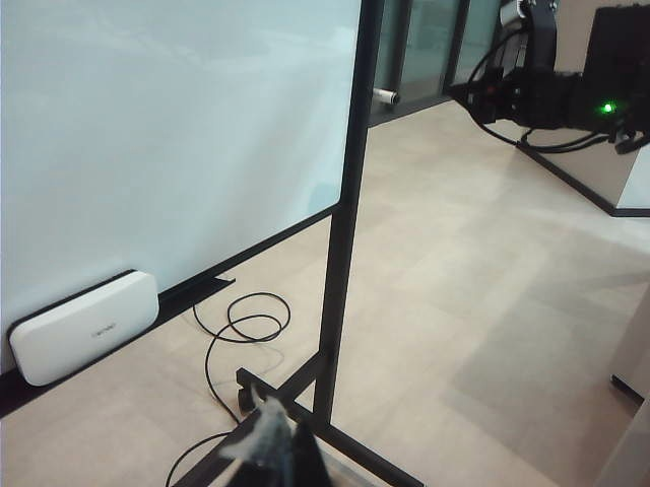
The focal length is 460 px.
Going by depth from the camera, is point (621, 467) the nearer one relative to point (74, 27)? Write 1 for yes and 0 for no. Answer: 0
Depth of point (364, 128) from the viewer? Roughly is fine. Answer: 71 centimeters
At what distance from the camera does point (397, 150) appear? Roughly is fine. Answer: 313 centimeters
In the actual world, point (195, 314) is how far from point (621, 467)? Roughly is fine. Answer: 121 centimeters
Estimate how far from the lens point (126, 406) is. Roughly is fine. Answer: 118 centimeters
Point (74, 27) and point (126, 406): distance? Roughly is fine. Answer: 107 centimeters
